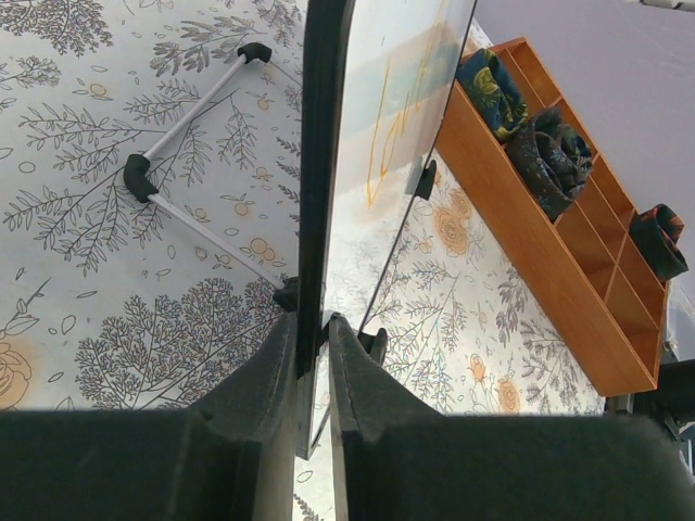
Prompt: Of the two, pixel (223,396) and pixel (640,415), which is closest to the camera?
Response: Pixel (223,396).

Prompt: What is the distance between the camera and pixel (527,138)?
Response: 412 mm.

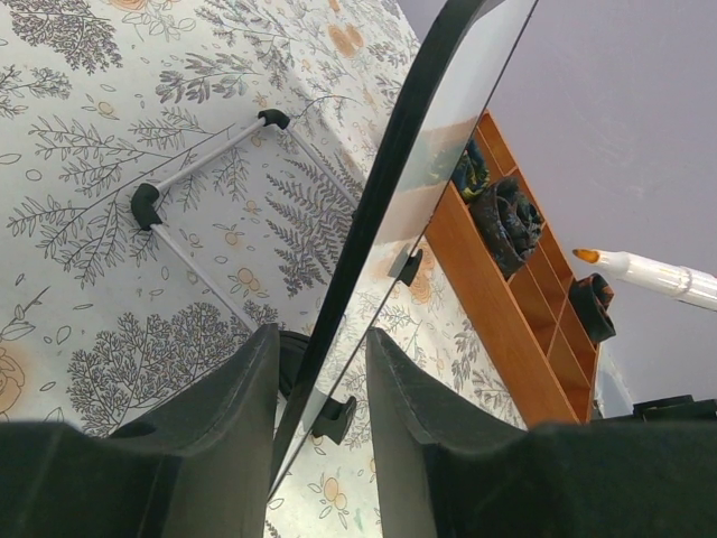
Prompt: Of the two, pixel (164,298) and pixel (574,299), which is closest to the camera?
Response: Pixel (164,298).

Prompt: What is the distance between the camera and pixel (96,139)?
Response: 238 mm.

